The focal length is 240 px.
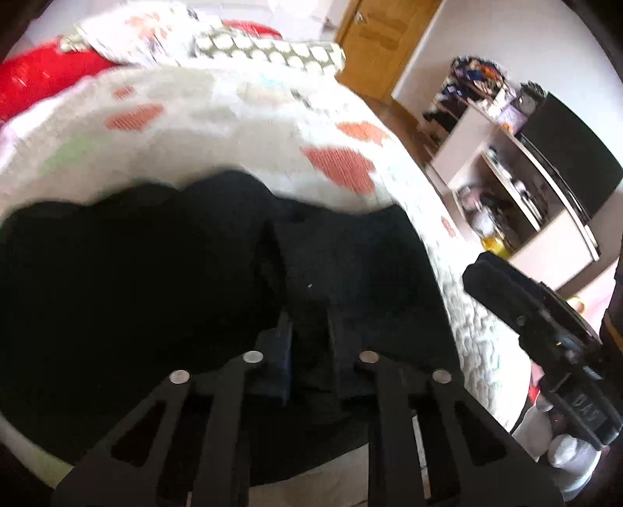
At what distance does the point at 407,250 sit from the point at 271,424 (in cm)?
16.1

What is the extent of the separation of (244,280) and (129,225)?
92mm

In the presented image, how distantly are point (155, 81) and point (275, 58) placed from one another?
32.8 cm

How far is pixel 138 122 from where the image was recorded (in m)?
0.225

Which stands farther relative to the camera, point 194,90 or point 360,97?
point 360,97

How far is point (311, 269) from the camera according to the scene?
0.151 metres

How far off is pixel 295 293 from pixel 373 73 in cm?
313.2

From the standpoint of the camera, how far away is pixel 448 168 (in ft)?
4.417

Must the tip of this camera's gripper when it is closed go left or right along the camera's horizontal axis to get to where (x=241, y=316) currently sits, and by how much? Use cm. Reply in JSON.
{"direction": "left", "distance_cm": 3.8}

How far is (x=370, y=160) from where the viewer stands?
0.293 m

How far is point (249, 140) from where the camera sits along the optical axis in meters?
0.252

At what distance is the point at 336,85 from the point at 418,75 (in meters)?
2.600

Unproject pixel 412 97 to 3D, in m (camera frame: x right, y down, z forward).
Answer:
(1.236, -1.867, 2.206)

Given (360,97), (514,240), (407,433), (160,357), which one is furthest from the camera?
(360,97)

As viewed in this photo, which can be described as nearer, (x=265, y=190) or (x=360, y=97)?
(x=265, y=190)

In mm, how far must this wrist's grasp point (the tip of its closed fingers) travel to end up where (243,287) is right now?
43

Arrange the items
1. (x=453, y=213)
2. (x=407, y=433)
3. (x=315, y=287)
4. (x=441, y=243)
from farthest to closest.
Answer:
(x=453, y=213)
(x=441, y=243)
(x=315, y=287)
(x=407, y=433)

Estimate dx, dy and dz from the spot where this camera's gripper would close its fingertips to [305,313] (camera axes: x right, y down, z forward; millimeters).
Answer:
(-1, -2, 2)

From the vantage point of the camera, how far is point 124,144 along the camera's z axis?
0.648 ft

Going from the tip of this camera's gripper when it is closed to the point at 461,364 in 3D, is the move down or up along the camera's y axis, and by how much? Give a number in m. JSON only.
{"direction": "down", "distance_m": 0.064}

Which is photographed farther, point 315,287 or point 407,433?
point 315,287

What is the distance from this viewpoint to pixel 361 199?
9.56 inches

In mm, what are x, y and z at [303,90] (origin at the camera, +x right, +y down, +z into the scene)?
(-10, -326, 396)

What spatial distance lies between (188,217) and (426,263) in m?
0.188

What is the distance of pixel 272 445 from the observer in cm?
9.5

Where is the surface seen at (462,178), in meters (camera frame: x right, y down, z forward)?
(1.010, -0.506, 1.283)

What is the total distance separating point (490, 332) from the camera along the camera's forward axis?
19.3 cm
